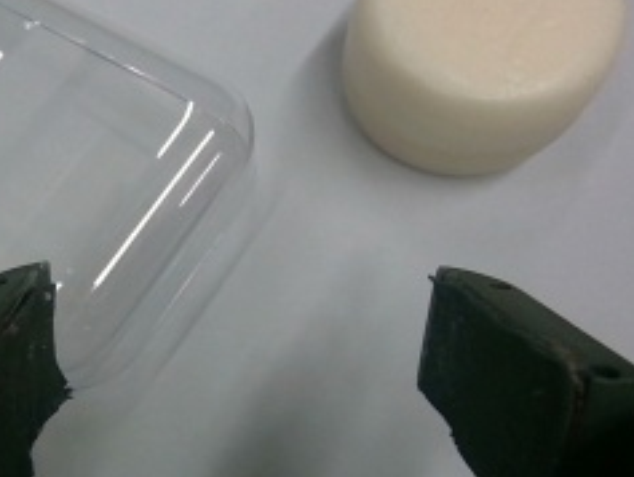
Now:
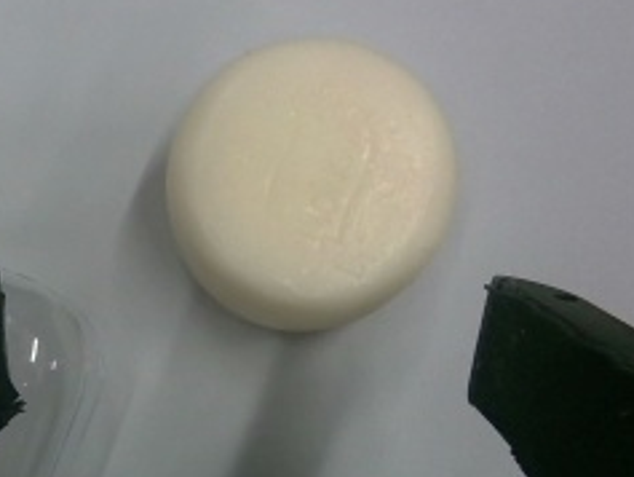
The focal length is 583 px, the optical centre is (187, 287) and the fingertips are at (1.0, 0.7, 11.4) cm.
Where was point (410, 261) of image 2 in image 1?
[573, 86]
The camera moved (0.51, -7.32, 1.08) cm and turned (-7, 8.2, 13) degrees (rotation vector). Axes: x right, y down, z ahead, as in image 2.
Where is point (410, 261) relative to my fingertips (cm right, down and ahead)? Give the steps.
Match in image 1: (573, 86)
Lens distortion: small
Corrected for the turn = (573, 86) rotated by (7, -8.2, -13) degrees = (421, -51)
Disparity in y = -51 - 261 = -312 px
Pixels from centre = -51 - 287 = -338 px
Depth = (focal length * move down - pixels from centre * move ahead) / disparity = (583 * (-7.32) - (-338) * 1.08) / (-312) = (-4267.56 - (-365.04)) / (-312) = -3902.52 / (-312) = 12.5 cm
Right of the camera = (x - centre x) * depth / focal length = (410 - 187) * 12.5 / 583 = 4.8 cm
Down from the camera = (y - centre y) * depth / focal length = (261 - 287) * 12.5 / 583 = -0.6 cm
From the fingertips = (right, down, depth) - fingertips = (4.8, -0.6, 12.5) - (1.0, 0.7, 11.4) = (3.8, -1.3, 1.1) cm
If I closed now, would that point be between the fingertips? maybe
